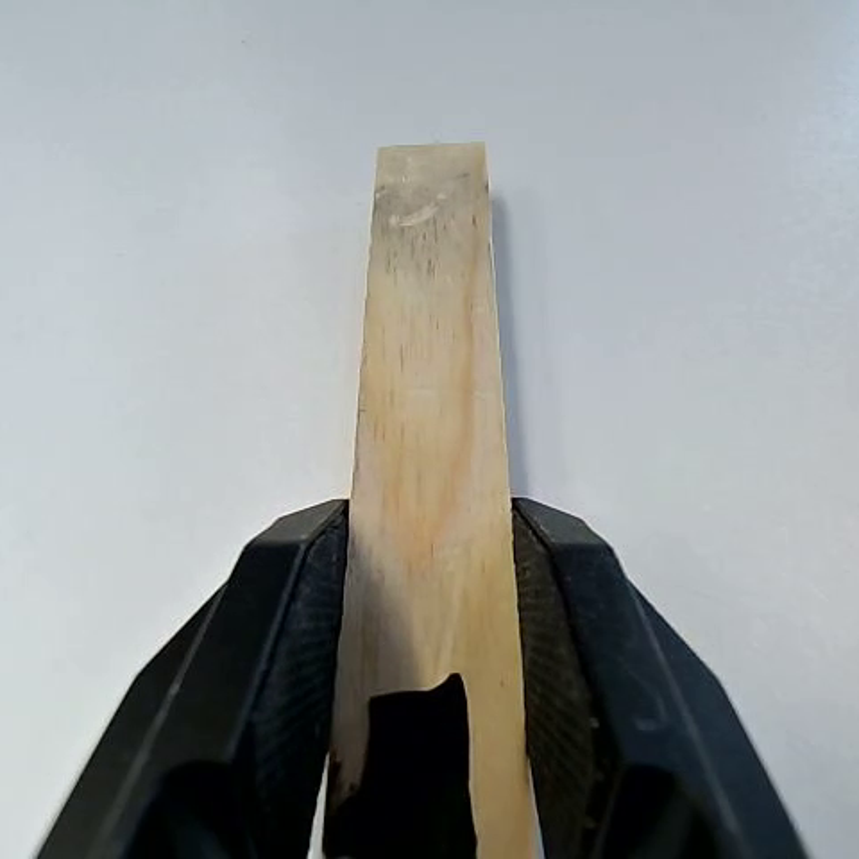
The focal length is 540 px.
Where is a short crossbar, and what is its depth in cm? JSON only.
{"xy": [432, 324], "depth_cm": 11.2}
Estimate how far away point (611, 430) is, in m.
0.122
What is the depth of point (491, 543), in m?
0.092
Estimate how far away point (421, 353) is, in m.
0.110
